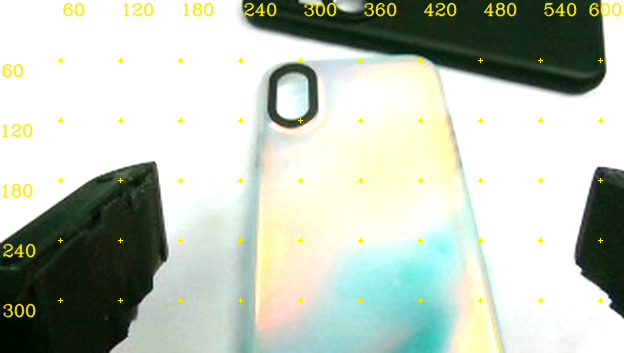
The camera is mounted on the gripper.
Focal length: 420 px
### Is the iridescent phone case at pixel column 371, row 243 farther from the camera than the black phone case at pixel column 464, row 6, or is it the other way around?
black phone case

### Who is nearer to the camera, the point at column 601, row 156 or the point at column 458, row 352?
point at column 458, row 352

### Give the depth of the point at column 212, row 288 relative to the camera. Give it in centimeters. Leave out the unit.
14.1

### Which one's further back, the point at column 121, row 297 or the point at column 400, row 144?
point at column 400, row 144

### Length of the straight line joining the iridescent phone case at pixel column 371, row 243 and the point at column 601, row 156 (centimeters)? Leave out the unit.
10.4

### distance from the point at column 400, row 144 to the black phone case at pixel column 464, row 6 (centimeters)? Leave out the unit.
8.4

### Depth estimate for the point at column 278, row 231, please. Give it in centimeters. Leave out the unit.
13.9

